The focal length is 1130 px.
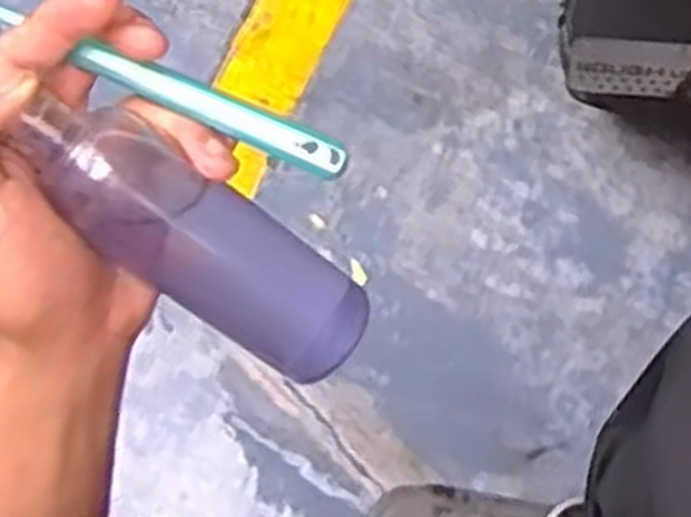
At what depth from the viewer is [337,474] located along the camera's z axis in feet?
5.875

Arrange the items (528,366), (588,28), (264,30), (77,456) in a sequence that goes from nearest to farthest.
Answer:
(77,456)
(588,28)
(528,366)
(264,30)

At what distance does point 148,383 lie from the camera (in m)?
1.870

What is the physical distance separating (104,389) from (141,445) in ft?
4.814

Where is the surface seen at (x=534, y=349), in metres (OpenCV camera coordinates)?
(0.301, 0.144, 1.801)

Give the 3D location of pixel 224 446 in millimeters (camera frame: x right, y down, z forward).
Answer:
(-184, 290, 1859)

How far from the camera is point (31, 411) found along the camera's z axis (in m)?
0.412

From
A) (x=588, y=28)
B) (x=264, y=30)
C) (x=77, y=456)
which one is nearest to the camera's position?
(x=77, y=456)

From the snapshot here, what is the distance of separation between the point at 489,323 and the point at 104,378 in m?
1.446

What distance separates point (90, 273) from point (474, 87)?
1.664 meters

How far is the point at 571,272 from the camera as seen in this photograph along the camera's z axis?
184.2cm

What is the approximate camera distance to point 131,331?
43.6cm

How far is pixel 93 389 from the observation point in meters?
0.425

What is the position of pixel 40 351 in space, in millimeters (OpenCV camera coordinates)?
(-101, 30, 402)

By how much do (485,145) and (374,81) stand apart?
23.7cm

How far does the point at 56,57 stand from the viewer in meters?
0.412

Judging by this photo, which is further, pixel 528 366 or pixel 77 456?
pixel 528 366

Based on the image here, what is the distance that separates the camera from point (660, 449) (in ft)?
2.278

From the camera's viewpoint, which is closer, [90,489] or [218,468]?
[90,489]

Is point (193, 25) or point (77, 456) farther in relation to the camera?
point (193, 25)

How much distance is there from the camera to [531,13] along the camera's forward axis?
1992 millimetres

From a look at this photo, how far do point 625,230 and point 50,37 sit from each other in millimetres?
1558

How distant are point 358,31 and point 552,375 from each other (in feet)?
2.363
